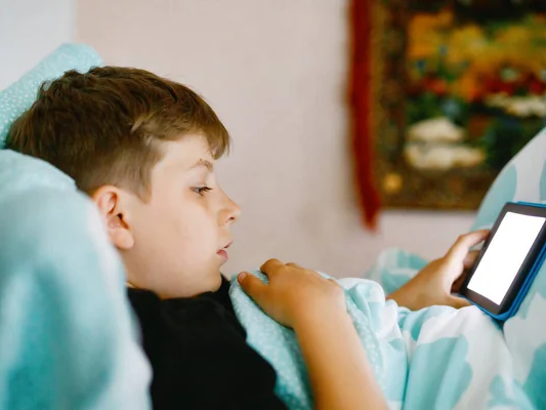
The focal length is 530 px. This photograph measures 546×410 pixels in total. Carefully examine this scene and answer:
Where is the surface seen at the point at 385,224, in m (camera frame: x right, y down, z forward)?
(0.35, 0.06, 1.63)

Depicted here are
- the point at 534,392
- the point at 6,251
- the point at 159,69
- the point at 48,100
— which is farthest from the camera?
the point at 159,69

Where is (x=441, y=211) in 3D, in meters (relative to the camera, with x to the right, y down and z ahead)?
(0.51, 0.02, 1.60)

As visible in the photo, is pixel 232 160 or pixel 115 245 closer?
pixel 115 245

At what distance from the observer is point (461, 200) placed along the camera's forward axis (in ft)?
5.16

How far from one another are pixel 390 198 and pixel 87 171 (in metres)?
1.13

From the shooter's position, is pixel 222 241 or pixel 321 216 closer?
pixel 222 241

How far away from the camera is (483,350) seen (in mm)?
613

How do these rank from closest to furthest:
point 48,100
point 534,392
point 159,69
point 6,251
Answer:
point 6,251, point 534,392, point 48,100, point 159,69

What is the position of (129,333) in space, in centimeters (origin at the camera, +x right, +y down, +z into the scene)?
(-10, 9, 38)

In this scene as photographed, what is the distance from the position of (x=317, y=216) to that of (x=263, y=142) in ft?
0.93

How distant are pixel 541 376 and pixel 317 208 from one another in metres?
1.10

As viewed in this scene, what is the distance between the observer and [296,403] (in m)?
0.53

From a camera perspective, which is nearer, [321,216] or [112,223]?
[112,223]

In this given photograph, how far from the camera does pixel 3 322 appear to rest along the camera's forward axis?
38 cm

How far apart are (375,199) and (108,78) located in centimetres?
105

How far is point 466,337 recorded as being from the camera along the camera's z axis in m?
0.62

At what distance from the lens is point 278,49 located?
1606 millimetres

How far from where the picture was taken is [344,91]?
160 centimetres

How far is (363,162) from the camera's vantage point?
1593 millimetres

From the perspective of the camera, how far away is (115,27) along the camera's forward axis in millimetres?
1578

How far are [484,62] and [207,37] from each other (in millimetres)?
818

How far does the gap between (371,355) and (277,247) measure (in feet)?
3.56
